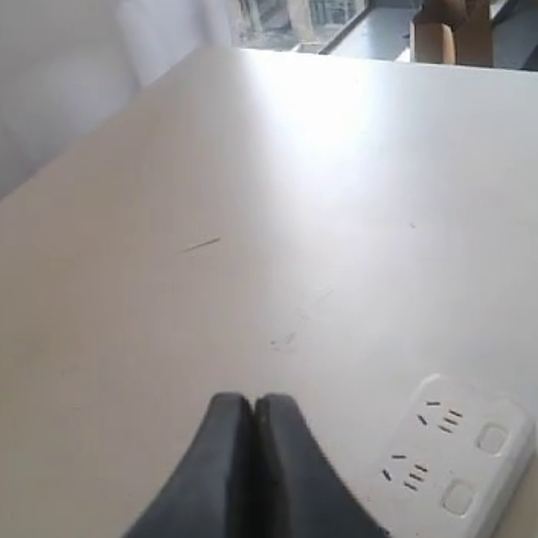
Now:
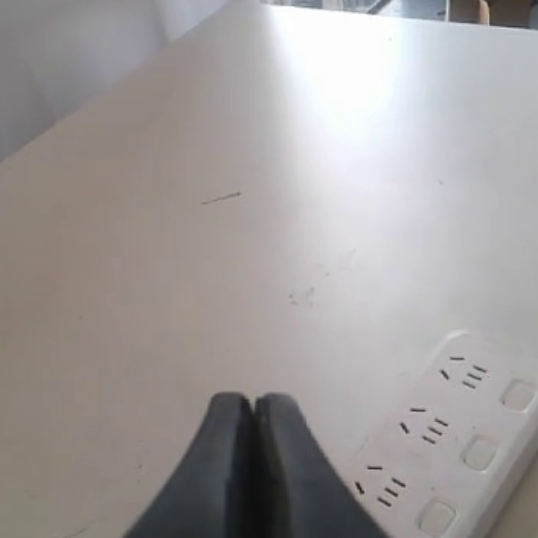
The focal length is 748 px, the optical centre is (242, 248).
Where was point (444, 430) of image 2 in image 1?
[424, 476]
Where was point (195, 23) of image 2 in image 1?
[168, 67]
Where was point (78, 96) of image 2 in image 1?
[56, 145]
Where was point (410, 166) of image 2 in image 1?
[382, 209]
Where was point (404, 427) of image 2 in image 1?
[386, 474]
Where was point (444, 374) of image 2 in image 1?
[421, 419]
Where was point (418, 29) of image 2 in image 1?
[385, 72]
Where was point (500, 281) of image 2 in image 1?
[471, 322]
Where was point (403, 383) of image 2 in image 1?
[383, 428]
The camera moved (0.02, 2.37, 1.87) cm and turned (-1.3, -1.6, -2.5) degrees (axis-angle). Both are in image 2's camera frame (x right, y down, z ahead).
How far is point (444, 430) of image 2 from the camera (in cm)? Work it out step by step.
Same point in image 1: (424, 476)
Lens distortion: small
With the camera's turn undone = (424, 476) rotated by (1.3, 1.6, 2.5) degrees = (435, 467)
Parallax in y = 467 - 430 = 37 px
Pixels from centre = 467 - 248 = 219 px
Depth = (focal length × move down - pixels from centre × move ahead) / parallax = (748 × 2.37 - 219 × 1.87) / 37 = (1772.76 - 409.53) / 37 = 1363.23 / 37 = 36.8 cm
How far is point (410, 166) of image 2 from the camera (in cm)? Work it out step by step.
Same point in image 1: (382, 209)
Lens distortion: small
With the camera's turn undone = (382, 209) rotated by (1.3, 1.6, 2.5) degrees = (406, 198)
Parallax in y = 198 - 166 = 32 px
Pixels from centre = 198 - 248 = -50 px
Depth = (focal length × move down - pixels from centre × move ahead) / parallax = (748 × 2.37 - (-50) × 1.87) / 32 = (1772.76 - (-93.5)) / 32 = 1866.26 / 32 = 58.3 cm
